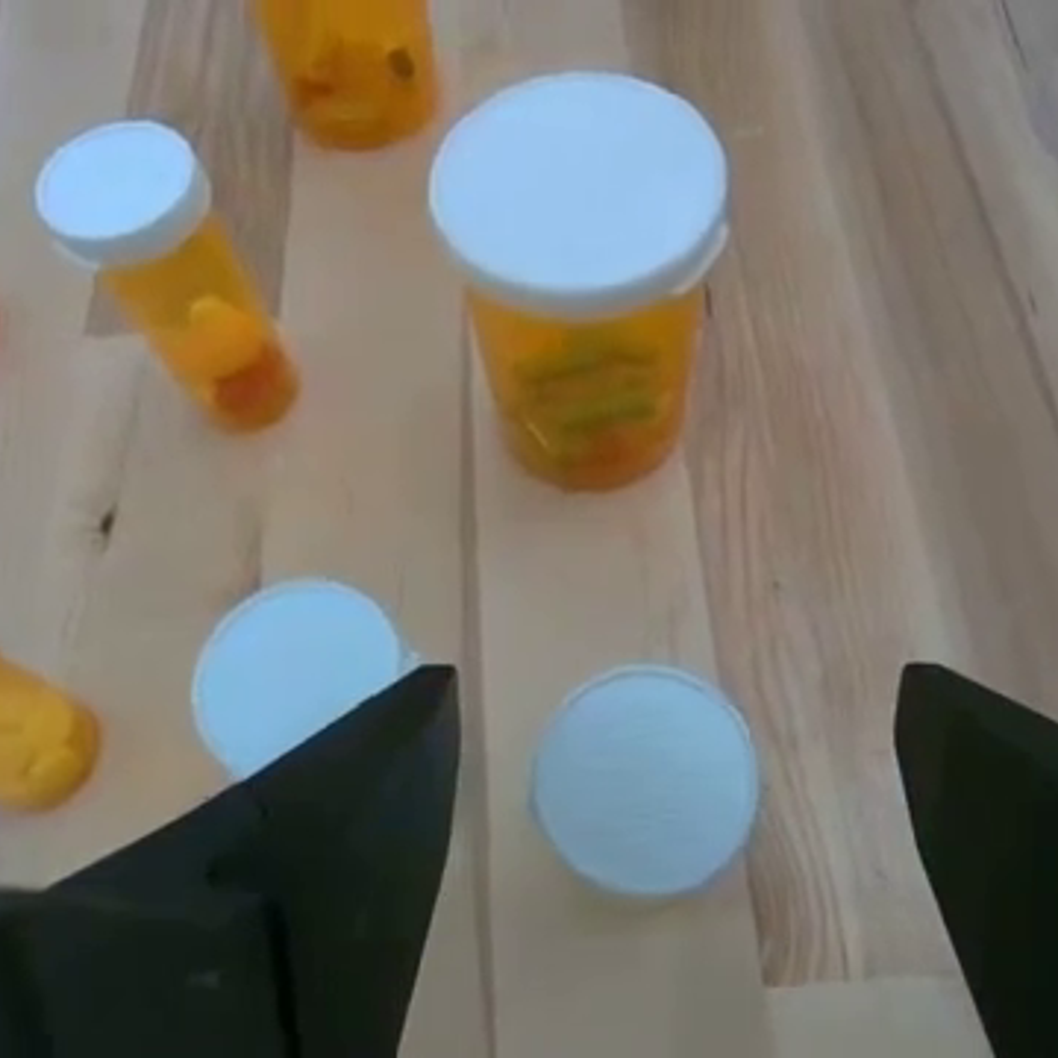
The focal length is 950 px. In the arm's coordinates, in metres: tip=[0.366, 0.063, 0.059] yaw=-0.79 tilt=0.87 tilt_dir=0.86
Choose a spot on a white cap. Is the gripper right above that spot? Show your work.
White cap: pixel (642, 797)
Spot straight below the gripper: (656, 715)
Offset right in the picture: about -0.002 m
Offset up in the picture: about -0.009 m
Picture right, in the arm's axes = (cos(yaw), sin(yaw)) = (cos(-0.79), sin(-0.79)) = (0.704, -0.710)
Picture up, in the arm's axes = (-sin(yaw), cos(yaw)) = (0.710, 0.704)
Move = offset right * picture right + offset up * picture up = -0.002 * (0.704, -0.710) + (-0.009) * (0.710, 0.704) = (-0.008, -0.005) m
Goal = tip + move = (0.366, 0.063) + (-0.008, -0.005) = (0.358, 0.058) m
Length of the move = sqrt((-0.008)^2 + (-0.005)^2) = 0.009 m
Lined up (within 0.02 m)? 0.009 < 0.02, so yes
